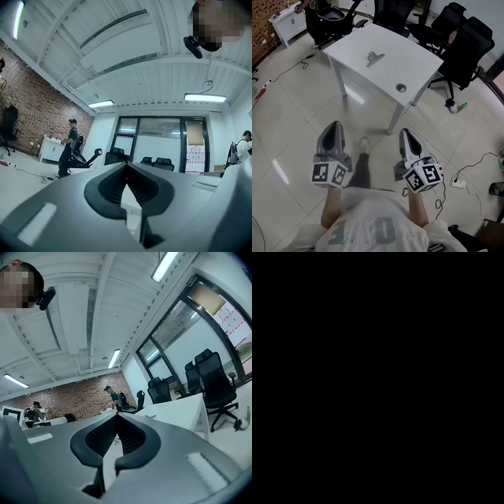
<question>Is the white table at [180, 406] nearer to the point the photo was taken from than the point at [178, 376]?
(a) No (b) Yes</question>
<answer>(b)</answer>
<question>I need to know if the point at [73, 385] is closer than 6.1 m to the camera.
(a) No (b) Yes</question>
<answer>(b)</answer>
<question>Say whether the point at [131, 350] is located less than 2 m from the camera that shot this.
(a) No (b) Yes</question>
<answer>(a)</answer>
